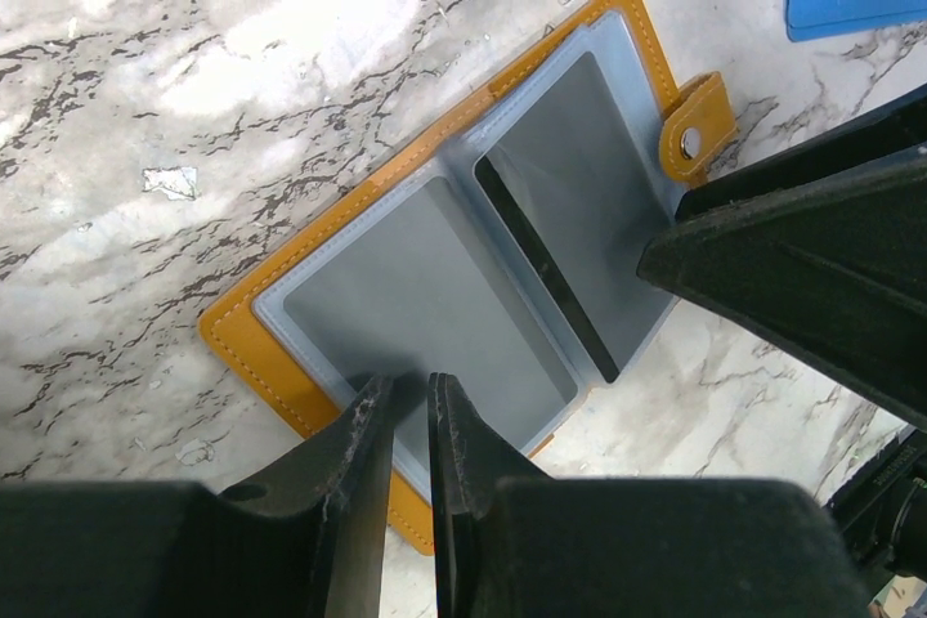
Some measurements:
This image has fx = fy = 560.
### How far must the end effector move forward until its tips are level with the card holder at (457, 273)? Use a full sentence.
To be level with the card holder at (457, 273), the gripper must still advance 26 mm.

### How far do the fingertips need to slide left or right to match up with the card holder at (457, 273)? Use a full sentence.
I need to move sideways to line up with the card holder at (457, 273), and the move is 12 mm right.

